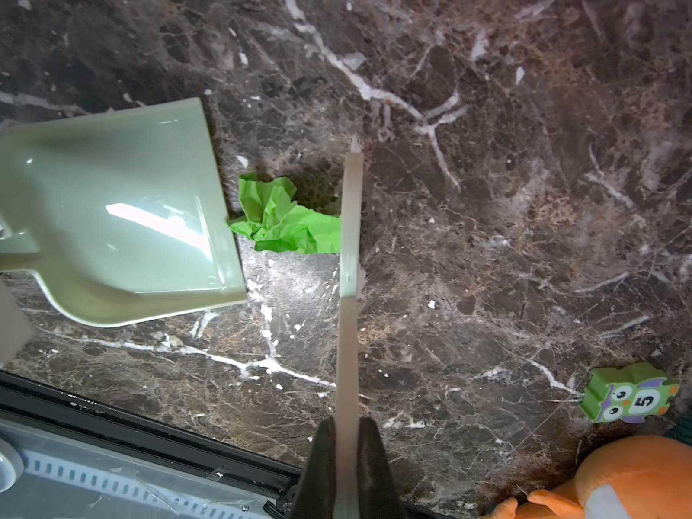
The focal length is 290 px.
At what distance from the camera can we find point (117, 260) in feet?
0.703

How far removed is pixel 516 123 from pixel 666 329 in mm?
234

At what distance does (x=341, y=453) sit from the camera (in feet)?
0.252

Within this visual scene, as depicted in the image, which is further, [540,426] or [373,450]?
[540,426]

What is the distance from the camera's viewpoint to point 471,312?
248 mm

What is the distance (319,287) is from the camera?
0.769 feet

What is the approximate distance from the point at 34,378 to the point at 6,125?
8.12 inches

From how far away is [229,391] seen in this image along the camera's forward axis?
0.271 meters

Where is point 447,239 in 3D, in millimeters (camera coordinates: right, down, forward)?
(77, -13, 223)

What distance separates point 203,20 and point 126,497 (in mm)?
441

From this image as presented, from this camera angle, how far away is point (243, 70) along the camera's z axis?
179mm

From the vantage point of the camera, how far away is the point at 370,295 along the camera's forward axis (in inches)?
9.40

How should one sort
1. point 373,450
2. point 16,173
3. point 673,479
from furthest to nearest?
point 673,479 → point 16,173 → point 373,450

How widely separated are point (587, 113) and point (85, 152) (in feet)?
1.054

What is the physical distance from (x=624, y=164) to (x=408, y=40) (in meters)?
0.171

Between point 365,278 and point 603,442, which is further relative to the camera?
point 603,442

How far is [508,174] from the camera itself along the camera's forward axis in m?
0.207

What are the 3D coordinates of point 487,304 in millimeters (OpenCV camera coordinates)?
(119, 36, 245)

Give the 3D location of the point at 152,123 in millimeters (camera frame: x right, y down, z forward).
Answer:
(-122, -80, 185)

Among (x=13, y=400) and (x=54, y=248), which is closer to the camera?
(x=54, y=248)

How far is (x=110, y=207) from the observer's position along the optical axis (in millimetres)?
199

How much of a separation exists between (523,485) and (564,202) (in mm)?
317

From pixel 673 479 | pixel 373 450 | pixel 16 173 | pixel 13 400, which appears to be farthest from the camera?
pixel 13 400
